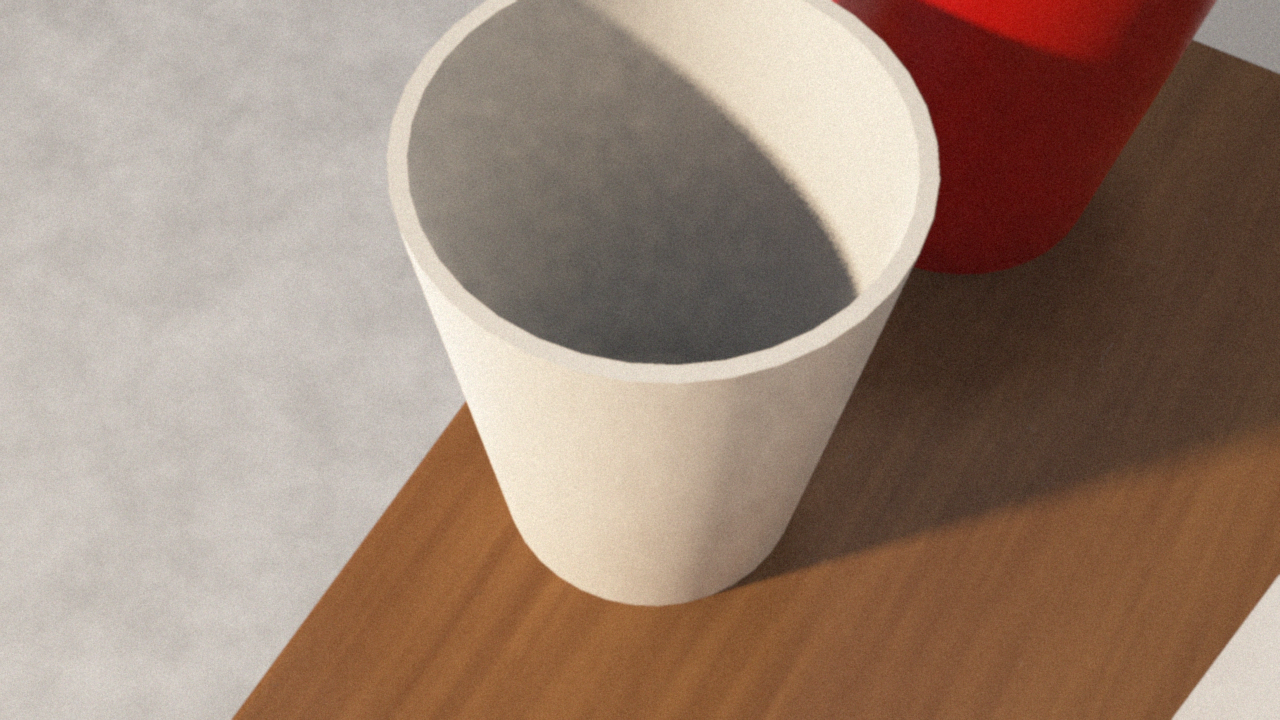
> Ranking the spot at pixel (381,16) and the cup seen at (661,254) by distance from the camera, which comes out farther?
the spot at pixel (381,16)
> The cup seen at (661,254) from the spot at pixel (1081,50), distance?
8.8 cm
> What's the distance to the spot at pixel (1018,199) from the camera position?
34.7 cm
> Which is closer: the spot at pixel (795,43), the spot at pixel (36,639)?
the spot at pixel (795,43)
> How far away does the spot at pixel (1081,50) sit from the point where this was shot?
30.1 cm
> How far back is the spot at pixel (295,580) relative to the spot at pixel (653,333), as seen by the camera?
90.0 cm
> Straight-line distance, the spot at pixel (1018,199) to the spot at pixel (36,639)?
104.0 cm
